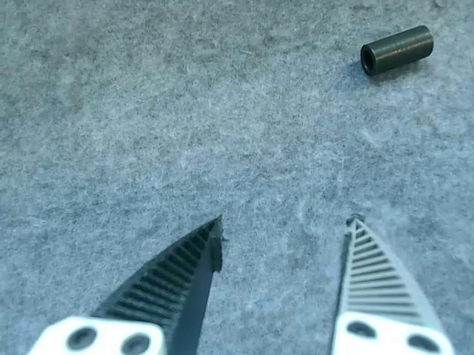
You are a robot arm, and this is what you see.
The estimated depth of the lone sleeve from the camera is 0.18 metres.
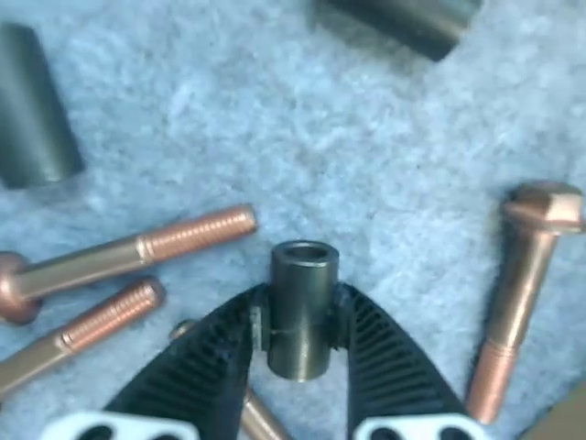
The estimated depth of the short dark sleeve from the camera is 0.10 metres.
